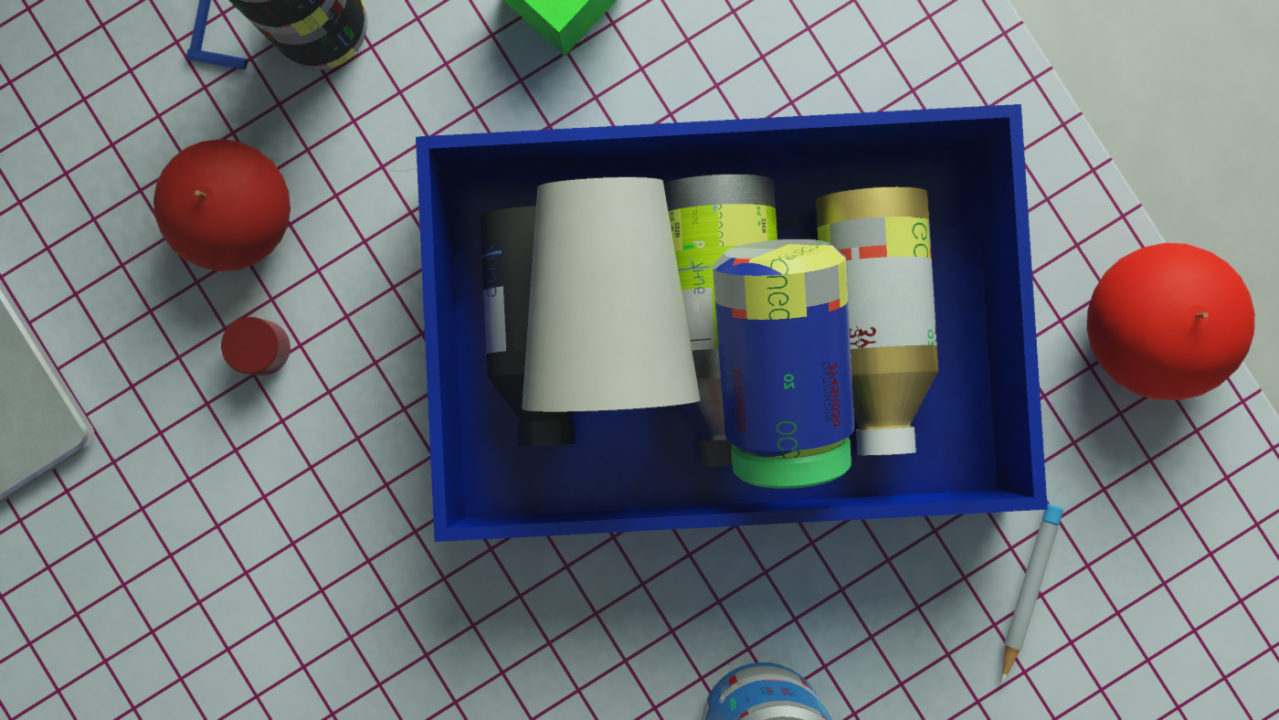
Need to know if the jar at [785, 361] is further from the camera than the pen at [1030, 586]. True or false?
False
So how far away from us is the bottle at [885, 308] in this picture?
Approx. 70.5 cm
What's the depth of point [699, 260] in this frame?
Approx. 70.4 cm
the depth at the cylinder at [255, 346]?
Approx. 74.0 cm
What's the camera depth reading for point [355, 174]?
Approx. 77.0 cm
